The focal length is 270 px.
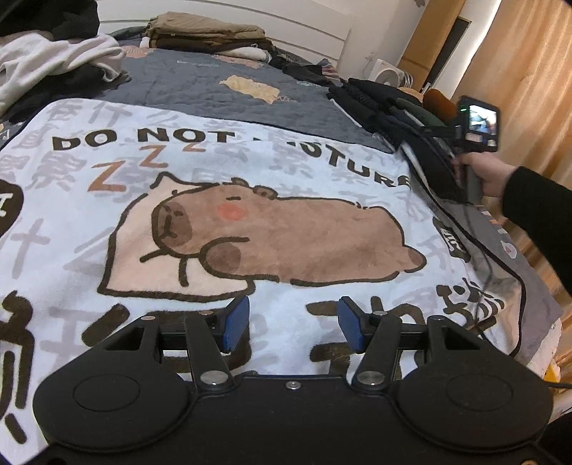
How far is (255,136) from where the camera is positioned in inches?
18.61

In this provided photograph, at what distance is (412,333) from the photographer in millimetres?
89

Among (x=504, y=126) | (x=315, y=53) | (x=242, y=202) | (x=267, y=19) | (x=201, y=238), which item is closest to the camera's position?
(x=201, y=238)

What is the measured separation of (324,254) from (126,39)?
1.590m

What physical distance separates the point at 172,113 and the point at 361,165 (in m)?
0.394

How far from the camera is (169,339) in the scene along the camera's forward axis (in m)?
0.086

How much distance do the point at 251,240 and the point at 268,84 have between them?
80.2 centimetres

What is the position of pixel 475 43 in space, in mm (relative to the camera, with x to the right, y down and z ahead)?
(1255, -1330, 1148)

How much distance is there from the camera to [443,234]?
44.9cm

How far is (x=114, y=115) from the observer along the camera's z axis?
362 millimetres

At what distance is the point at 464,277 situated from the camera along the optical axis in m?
0.369

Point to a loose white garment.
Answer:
(53,57)

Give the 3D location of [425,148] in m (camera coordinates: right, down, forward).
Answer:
(0.356, -0.235, 0.635)

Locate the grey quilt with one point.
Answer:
[200, 85]

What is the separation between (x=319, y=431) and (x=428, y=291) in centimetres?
32.3

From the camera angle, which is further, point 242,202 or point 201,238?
point 242,202

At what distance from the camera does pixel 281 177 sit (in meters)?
0.397

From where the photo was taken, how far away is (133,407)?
0.044 m

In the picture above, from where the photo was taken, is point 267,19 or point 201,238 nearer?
point 201,238

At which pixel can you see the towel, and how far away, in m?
(250, 214), 0.313 m
